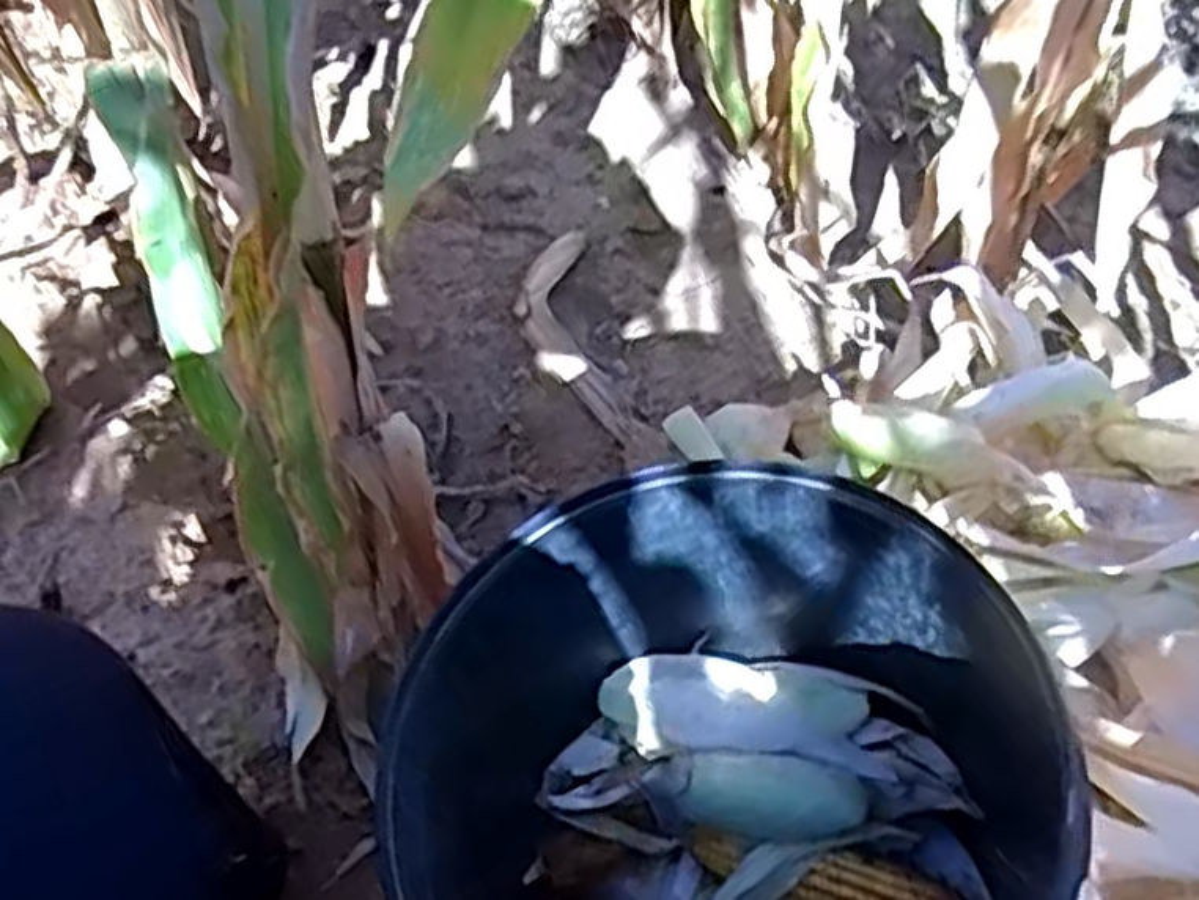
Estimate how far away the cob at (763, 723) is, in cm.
71.4
